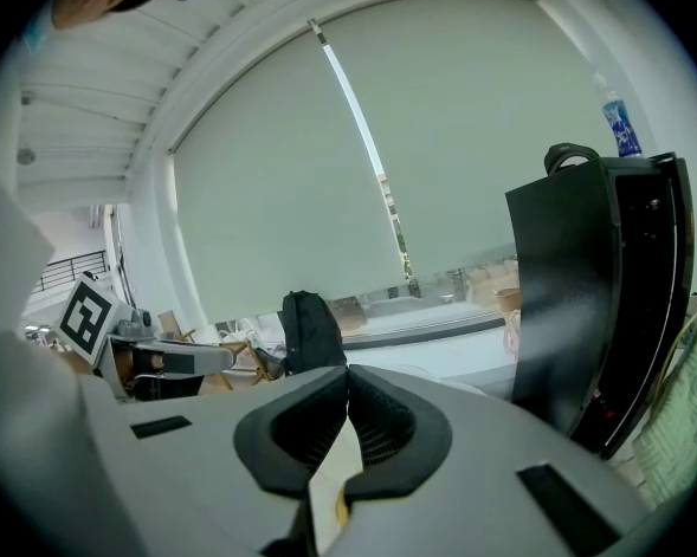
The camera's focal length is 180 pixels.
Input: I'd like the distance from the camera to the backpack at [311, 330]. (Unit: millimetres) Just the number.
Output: 941
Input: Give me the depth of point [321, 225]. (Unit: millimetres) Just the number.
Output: 900
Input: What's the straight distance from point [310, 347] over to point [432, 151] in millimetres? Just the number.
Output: 1131
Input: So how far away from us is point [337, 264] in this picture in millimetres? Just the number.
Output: 933
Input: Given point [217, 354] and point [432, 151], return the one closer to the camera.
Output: point [217, 354]
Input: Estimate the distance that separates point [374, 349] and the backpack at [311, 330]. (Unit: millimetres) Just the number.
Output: 396
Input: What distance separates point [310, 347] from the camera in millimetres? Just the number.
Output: 924
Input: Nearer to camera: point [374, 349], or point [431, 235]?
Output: point [431, 235]
